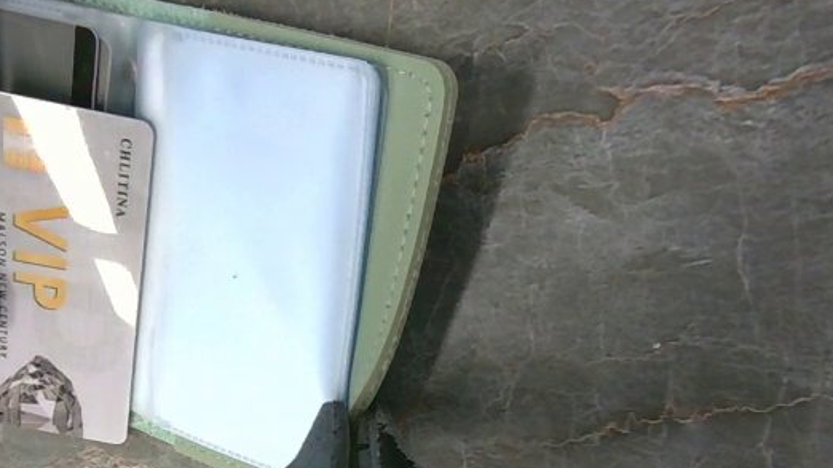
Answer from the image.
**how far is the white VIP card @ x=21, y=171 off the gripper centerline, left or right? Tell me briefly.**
Around 2.9 in left.

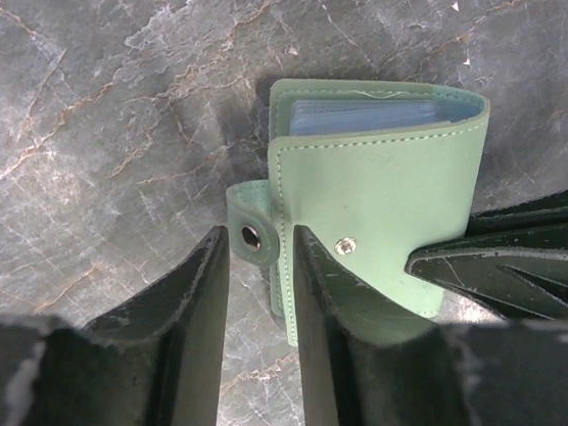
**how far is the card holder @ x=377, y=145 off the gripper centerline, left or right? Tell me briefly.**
Around 1.5 in right.

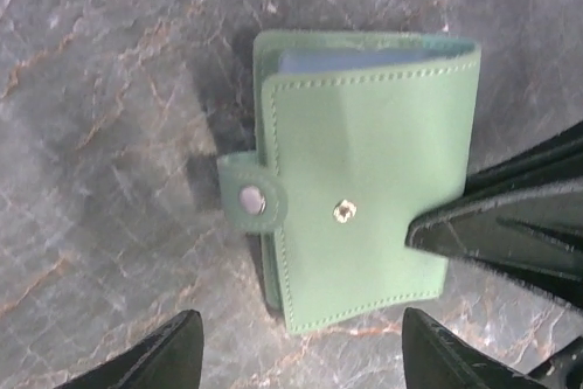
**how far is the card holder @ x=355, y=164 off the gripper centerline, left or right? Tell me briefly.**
Around 0.7 in right.

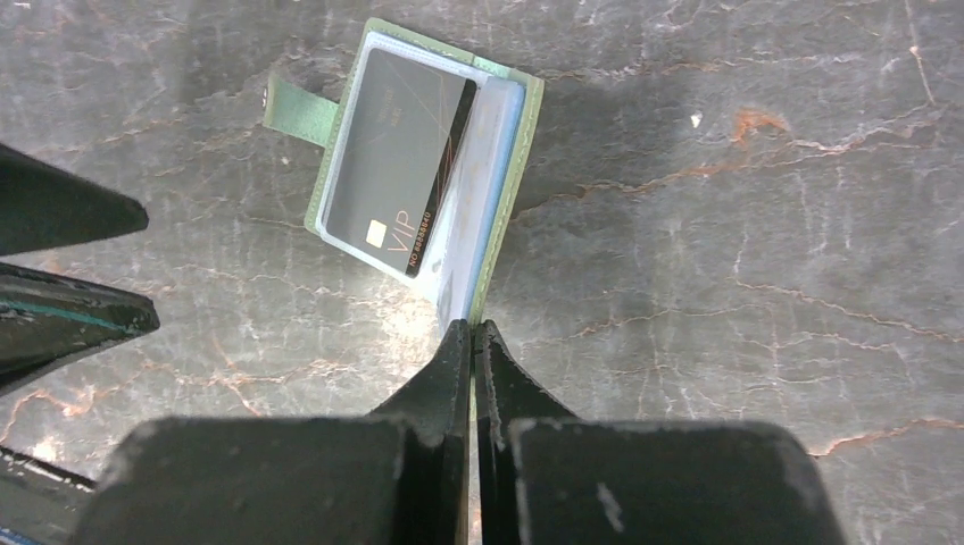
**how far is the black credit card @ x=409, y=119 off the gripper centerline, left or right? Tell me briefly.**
Around 1.1 in left.

